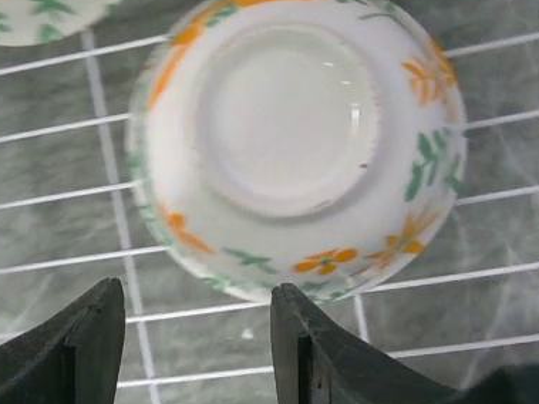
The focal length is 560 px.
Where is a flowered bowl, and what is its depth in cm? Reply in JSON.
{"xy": [297, 144], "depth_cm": 16.0}
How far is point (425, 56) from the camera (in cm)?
16.5
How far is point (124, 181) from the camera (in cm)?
26.5
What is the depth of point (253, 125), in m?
0.16
